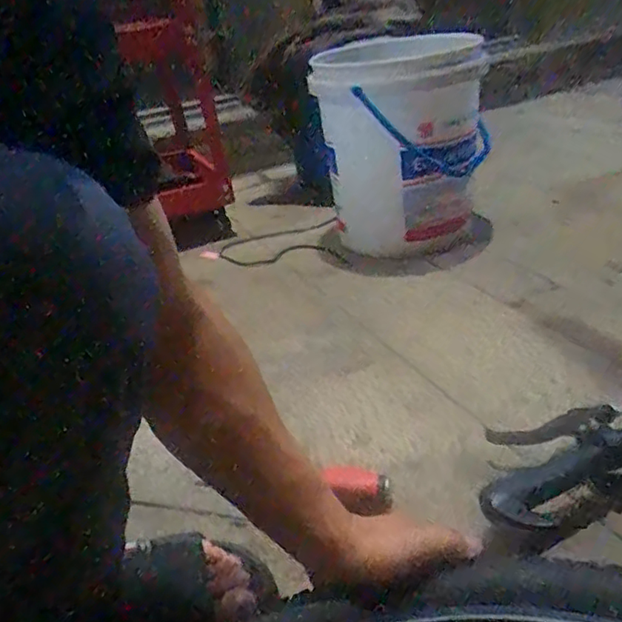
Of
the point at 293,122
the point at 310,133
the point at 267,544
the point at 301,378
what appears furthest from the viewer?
the point at 293,122

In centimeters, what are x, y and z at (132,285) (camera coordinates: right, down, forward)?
(-12.6, -1.8, 41.4)

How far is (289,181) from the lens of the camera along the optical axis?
54.22 inches

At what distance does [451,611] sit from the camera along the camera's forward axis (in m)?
0.41

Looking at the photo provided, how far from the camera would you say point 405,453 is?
2.093 ft

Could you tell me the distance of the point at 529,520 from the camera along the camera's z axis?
0.48 meters

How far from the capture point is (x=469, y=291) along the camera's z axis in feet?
2.85

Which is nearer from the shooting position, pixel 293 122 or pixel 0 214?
pixel 0 214

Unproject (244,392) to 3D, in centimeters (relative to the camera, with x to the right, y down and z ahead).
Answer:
(-4.7, 5.8, 41.5)

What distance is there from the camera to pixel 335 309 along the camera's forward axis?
93.9cm

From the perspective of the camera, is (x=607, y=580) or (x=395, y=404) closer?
(x=607, y=580)

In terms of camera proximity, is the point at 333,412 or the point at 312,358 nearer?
the point at 333,412

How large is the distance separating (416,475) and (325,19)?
86.9 cm

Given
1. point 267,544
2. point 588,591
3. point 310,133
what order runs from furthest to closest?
point 310,133 > point 267,544 > point 588,591

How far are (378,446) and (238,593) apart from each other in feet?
0.77

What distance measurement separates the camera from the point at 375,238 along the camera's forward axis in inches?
41.57

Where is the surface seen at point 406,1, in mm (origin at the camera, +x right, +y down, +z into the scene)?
(175, -571, 1079)

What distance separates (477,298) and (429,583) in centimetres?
51.0

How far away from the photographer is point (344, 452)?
0.64 meters

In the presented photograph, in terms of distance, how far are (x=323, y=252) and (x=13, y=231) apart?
716 mm

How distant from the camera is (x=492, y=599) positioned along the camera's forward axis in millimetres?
409

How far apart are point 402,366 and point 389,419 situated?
0.367 feet

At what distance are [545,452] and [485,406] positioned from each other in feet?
0.33
